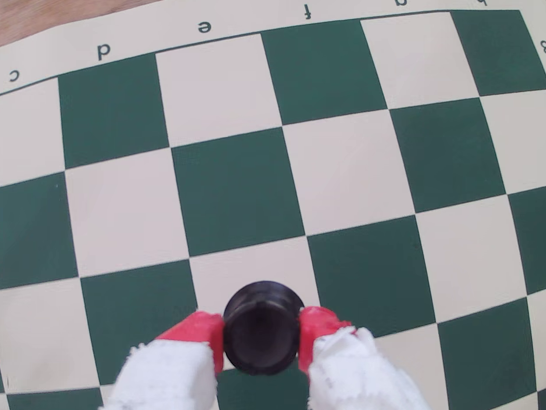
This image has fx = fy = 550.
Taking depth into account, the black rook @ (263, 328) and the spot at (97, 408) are 7.9 centimetres apart.
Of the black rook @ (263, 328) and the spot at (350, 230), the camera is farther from the spot at (350, 230).
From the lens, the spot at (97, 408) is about 15.8 centimetres away.
